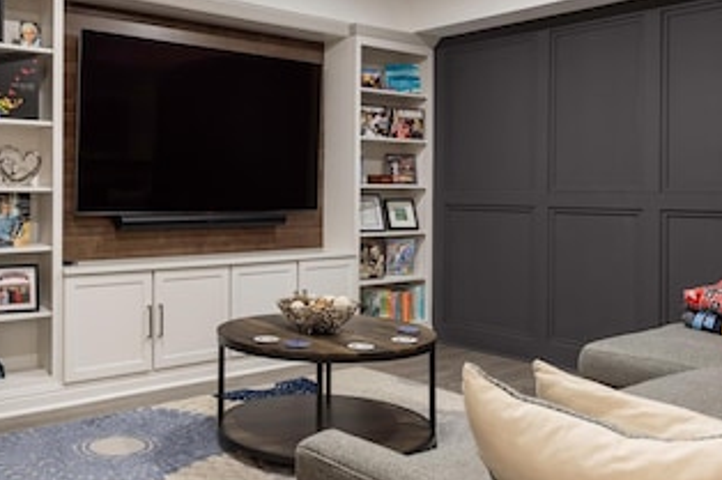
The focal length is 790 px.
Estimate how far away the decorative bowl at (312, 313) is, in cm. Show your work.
Opposite edges: (277, 303), (356, 313)
Physical span ≈ 33.2 cm
Span in pixels = √((356 − 277)² + (313 − 303)²) = 80 px
Depth = focal length × physical span ÷ span in pixels = 790 × 33.2 ÷ 80 = 327.9 cm
